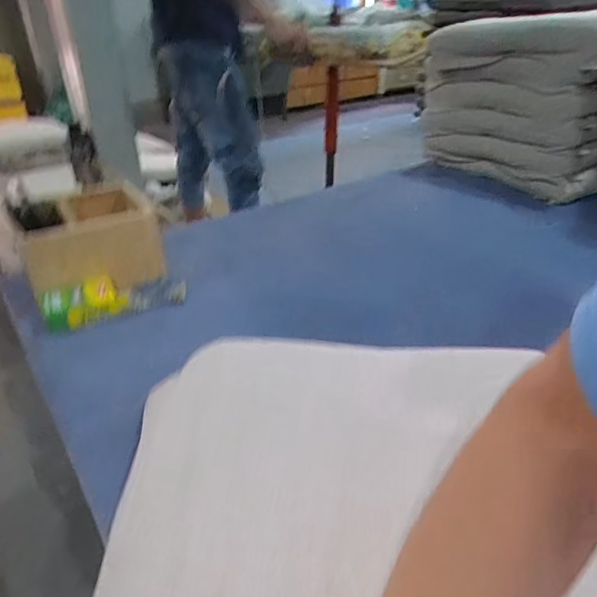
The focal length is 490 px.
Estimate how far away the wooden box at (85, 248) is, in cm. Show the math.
Edge pixels: (21, 242), (163, 242)
Real size ≈ 25.5 cm
Size in pixels = 163 - 21 = 142 px
Depth = focal length × real size / size in pixels = 490 × 25.5 / 142 = 88.0 cm
